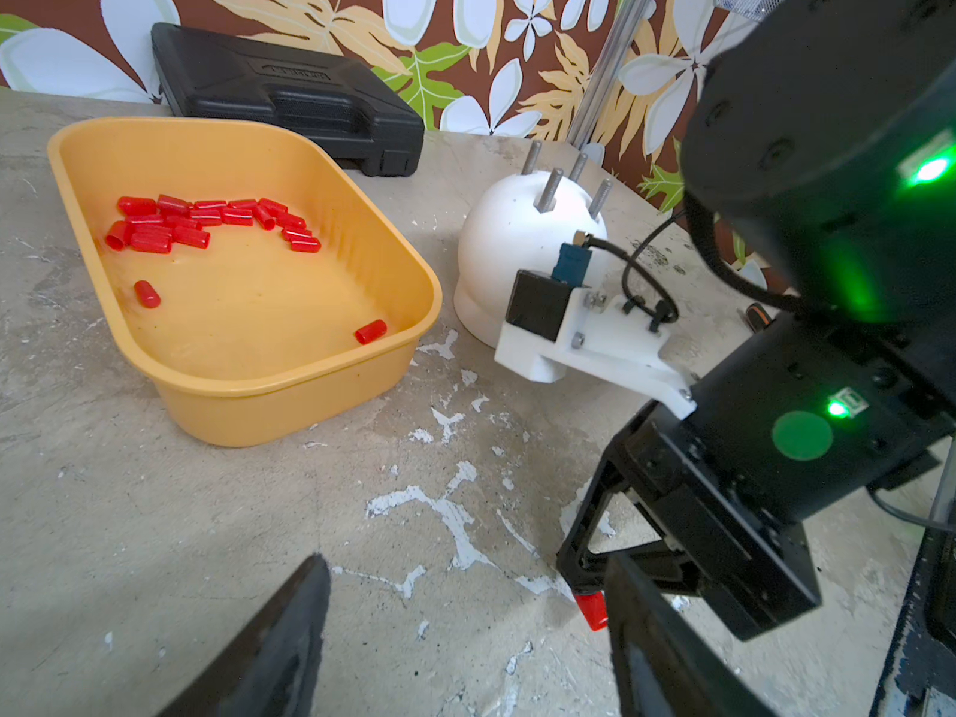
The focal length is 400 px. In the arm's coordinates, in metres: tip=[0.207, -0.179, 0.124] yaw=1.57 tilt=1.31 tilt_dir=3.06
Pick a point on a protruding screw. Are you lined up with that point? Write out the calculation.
Protruding screw: at (544, 203)
Spot straight below the gripper: (389, 684)
Error right in the picture ≈ 0.050 m
Error up in the picture ≈ 0.224 m
Picture right, in the arm's axes = (cos(yaw), sin(yaw)) = (cos(1.57), sin(1.57)) = (0.001, 1.000)
Picture up, in the arm's axes = (-sin(yaw), cos(yaw)) = (-1.000, 0.001)
Move = error right * picture right + error up * picture up = 0.050 * (0.001, 1.000) + 0.224 * (-1.000, 0.001) = (-0.224, 0.050) m
Goal = tip + move = (0.207, -0.179) + (-0.224, 0.050) = (-0.017, -0.129) m
Length of the move = sqrt((-0.224)^2 + 0.050^2) = 0.230 m
Lined up (within 0.02 m)? 0.230 >= 0.02, so no
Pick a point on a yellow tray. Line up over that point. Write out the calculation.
Yellow tray: at (249, 353)
Spot straight below the gripper: (389, 684)
Error right in the picture ≈ -0.113 m
Error up in the picture ≈ 0.150 m
Picture right, in the arm's axes = (cos(yaw), sin(yaw)) = (cos(1.57), sin(1.57)) = (0.001, 1.000)
Picture up, in the arm's axes = (-sin(yaw), cos(yaw)) = (-1.000, 0.001)
Move = error right * picture right + error up * picture up = -0.113 * (0.001, 1.000) + 0.150 * (-1.000, 0.001) = (-0.150, -0.113) m
Goal = tip + move = (0.207, -0.179) + (-0.150, -0.113) = (0.057, -0.292) m
Length of the move = sqrt((-0.150)^2 + (-0.113)^2) = 0.188 m
Lined up to begin with (within 0.02 m)? 0.188 >= 0.02, so no
